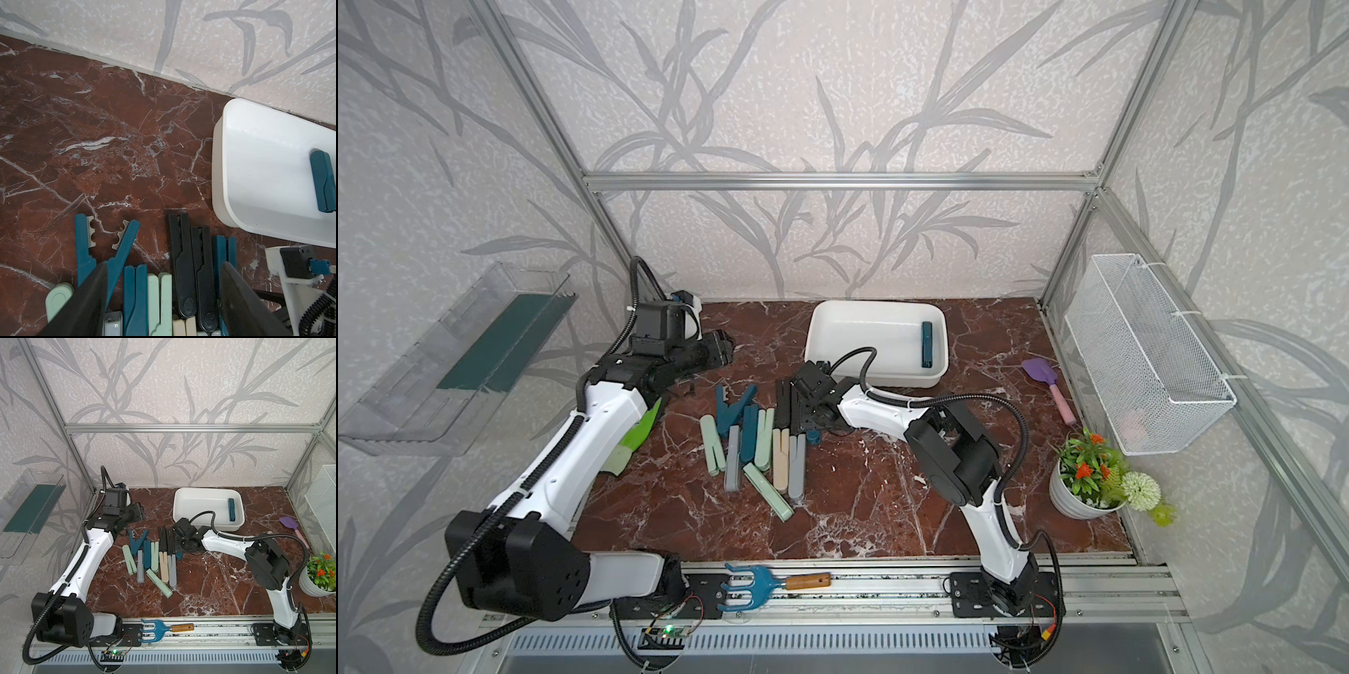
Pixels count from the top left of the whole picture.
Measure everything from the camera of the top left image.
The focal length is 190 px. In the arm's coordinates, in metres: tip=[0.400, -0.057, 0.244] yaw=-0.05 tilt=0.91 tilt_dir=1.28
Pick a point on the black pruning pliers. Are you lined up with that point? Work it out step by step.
Black pruning pliers: pixel (182, 276)
Where the gripper would land, going straight down: (123, 260)
Gap right in the image ≈ 0.091 m
Gap up in the image ≈ -0.021 m
Image right, in the arm's axes = (cos(yaw), sin(yaw)) = (cos(-0.05), sin(-0.05)) = (0.999, -0.050)
Image up, in the arm's axes = (-sin(yaw), cos(yaw)) = (0.050, 0.999)
Move = gap right · image right + gap up · image up = 0.091 · (0.999, -0.050) + (-0.021) · (0.050, 0.999) = (0.090, -0.026) m
Target = tip + move = (0.400, -0.057) + (0.090, -0.026) = (0.490, -0.083) m
Length of the move = √(0.090² + (-0.026)²) = 0.094 m
Lined up (within 0.02 m)? 0.094 ≥ 0.02, so no
